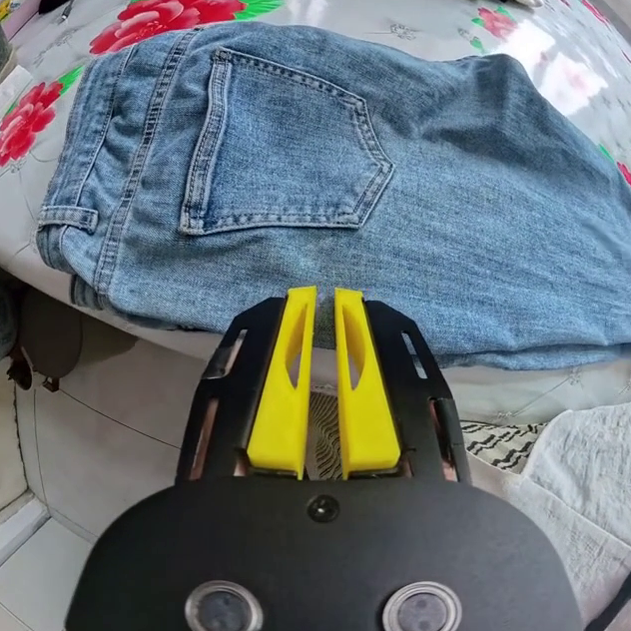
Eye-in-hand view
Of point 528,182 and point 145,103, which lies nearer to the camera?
point 145,103

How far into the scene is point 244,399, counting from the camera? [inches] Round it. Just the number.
3

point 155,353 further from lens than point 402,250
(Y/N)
Y

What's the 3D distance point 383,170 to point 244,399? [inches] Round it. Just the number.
9

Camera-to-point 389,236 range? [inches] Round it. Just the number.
9

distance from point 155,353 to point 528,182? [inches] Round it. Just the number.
50

